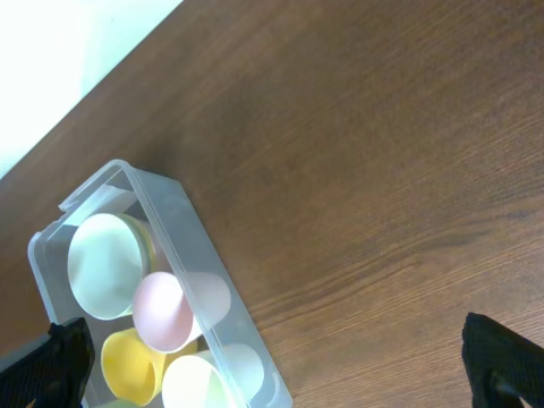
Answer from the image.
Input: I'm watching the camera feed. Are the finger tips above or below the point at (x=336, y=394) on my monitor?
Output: Above.
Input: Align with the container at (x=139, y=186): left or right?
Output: Left.
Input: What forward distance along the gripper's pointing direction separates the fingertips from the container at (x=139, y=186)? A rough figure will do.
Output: 11 in.
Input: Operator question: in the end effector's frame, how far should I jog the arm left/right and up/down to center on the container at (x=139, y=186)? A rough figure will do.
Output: 5 in left and 3 in down.
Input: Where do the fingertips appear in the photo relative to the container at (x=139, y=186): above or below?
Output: Below.
